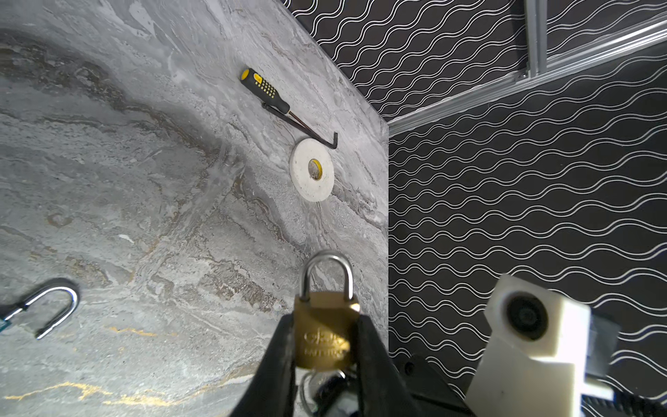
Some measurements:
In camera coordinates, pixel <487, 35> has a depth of 53.9 cm.
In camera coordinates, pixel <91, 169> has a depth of 23.0 cm.
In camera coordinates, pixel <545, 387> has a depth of 11.0 cm.
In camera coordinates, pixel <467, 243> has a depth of 58.9 cm.
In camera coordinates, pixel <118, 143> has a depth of 24.8 cm.
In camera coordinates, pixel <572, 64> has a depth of 54.3 cm.
